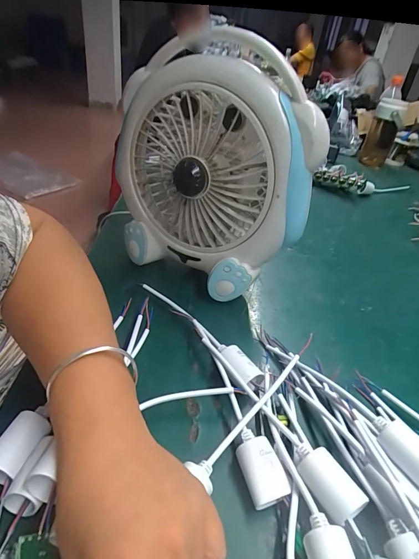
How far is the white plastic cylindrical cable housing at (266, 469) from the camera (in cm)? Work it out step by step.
Edge pixels: (246, 428), (274, 504)
Actual span ≈ 6.3 cm
Span in the image = √((274 − 246)² + (504 − 428)²) = 81 px
Focal length ≈ 340 px
Distance from the camera = focal length × actual span / span in the image = 340 × 6.3 / 81 = 26.4 cm
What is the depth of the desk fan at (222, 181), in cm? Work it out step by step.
Edge pixels: (222, 25), (222, 302)
Actual span ≈ 33.8 cm
Span in the image = 302 − 25 = 277 px
Distance from the camera = focal length × actual span / span in the image = 340 × 33.8 / 277 = 41.5 cm
